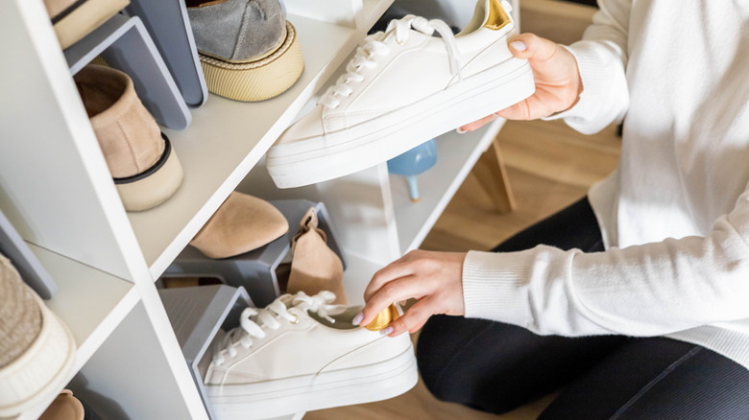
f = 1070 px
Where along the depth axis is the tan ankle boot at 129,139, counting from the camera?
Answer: Approx. 86.5 cm
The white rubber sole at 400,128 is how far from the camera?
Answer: Approx. 97.7 cm
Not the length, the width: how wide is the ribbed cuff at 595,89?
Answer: Approx. 9.2 cm
